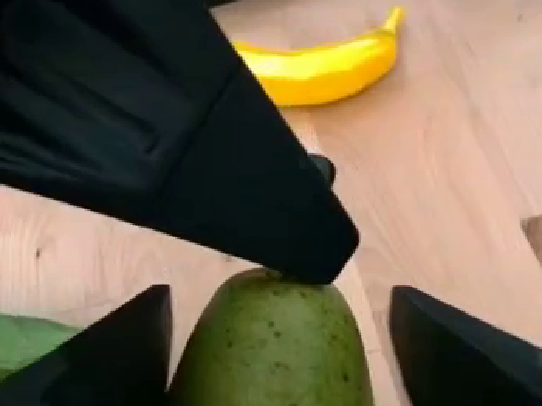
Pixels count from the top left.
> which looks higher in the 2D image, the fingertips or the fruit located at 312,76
the fruit located at 312,76
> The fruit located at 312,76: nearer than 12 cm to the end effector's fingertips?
no
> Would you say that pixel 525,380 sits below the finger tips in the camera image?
yes
